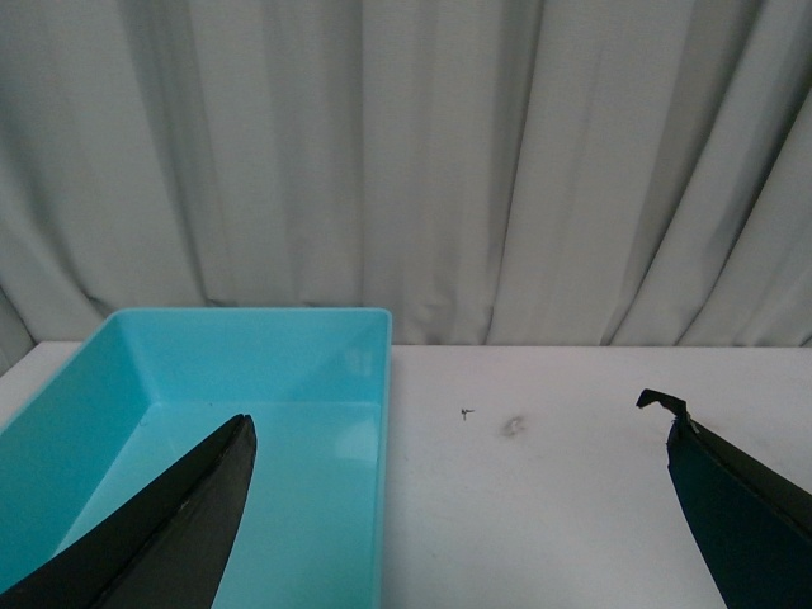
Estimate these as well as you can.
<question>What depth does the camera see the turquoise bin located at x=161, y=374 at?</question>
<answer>about 47.1 centimeters</answer>
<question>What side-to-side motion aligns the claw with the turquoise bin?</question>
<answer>left: 23.6 centimeters</answer>
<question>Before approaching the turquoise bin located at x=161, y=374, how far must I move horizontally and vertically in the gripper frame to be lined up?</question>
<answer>left: 23.6 centimeters, down: 21.7 centimeters</answer>
